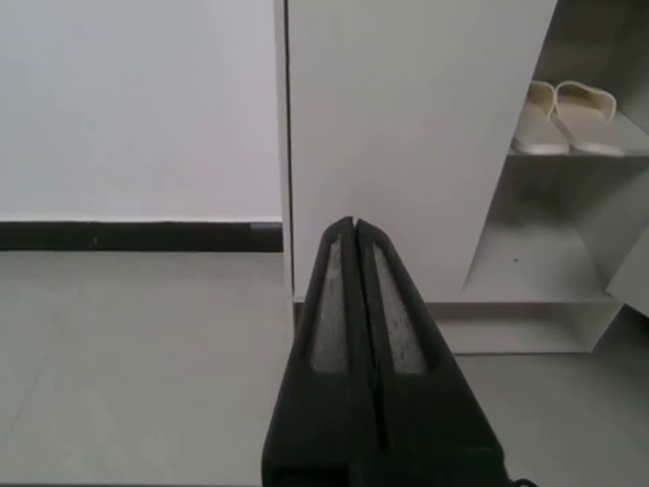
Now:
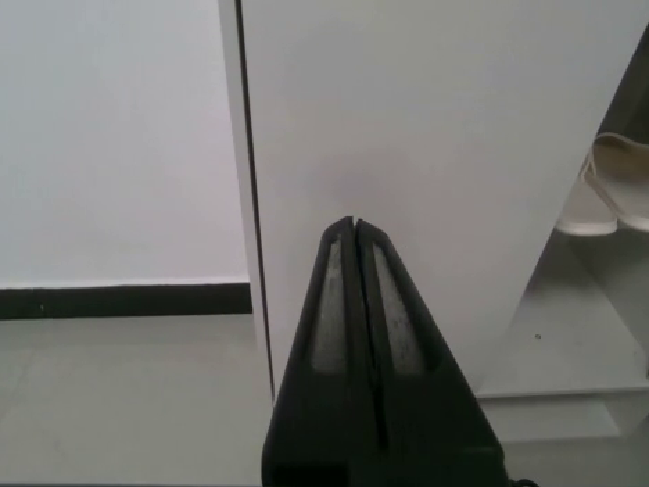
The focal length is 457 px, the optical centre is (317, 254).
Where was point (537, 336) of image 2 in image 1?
[514, 258]
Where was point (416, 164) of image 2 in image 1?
[409, 78]
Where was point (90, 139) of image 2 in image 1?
[150, 87]
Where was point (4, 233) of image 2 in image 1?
[71, 170]
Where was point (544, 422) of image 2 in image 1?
[520, 335]
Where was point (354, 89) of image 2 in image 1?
[366, 18]
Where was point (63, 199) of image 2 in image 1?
[122, 139]
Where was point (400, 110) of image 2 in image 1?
[398, 35]
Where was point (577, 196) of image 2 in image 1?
[538, 128]
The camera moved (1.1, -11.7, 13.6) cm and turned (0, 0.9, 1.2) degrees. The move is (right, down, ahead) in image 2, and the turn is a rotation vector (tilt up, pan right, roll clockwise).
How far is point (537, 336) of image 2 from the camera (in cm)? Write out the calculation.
Match in image 1: (514, 258)
Lens distortion: small
Without the rotation = (514, 258) rotated by (0, -0.9, -1.2) degrees = (506, 254)
Disparity in y = 254 - 336 = -82 px
Pixels from centre = 254 - 254 = 0 px
Depth = (focal length × move down - pixels from centre × move ahead) / disparity = (457 × (-11.7) - 0 × 13.6) / (-82) = (-5346.9 - 0) / (-82) = -5346.9 / (-82) = 65.2 cm
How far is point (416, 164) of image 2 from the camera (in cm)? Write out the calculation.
Match in image 1: (409, 78)
Lens distortion: small
Without the rotation = (409, 78) rotated by (0, -0.9, -1.2) degrees = (398, 77)
Disparity in y = 77 - 164 = -87 px
Pixels from centre = 77 - 254 = -177 px
Depth = (focal length × move down - pixels from centre × move ahead) / disparity = (457 × (-11.7) - (-177) × 13.6) / (-87) = (-5346.9 - (-2407.2)) / (-87) = -2939.7 / (-87) = 33.8 cm
